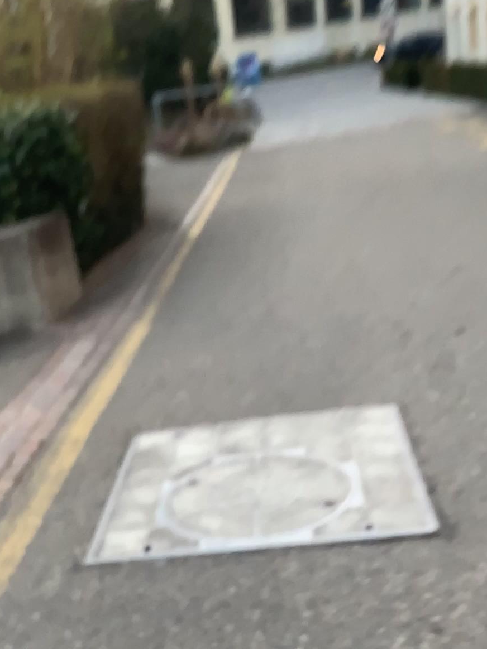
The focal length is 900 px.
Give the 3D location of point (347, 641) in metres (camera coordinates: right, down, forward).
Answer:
(0.26, 0.78, 2.21)

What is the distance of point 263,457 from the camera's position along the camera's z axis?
3336 mm

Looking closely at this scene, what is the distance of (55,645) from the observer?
7.69 ft

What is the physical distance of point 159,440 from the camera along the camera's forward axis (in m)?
3.63

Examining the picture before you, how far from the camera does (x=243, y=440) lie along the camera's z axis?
11.5 ft

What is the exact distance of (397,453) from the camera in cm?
322

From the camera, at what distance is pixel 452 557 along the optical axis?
2524mm

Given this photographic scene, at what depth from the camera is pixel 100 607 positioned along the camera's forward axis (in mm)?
2500

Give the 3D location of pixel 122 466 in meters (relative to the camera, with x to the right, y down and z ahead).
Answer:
(-0.47, 0.54, 3.44)

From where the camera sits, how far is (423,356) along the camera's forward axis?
4.25m

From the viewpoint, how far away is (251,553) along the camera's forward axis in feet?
8.81
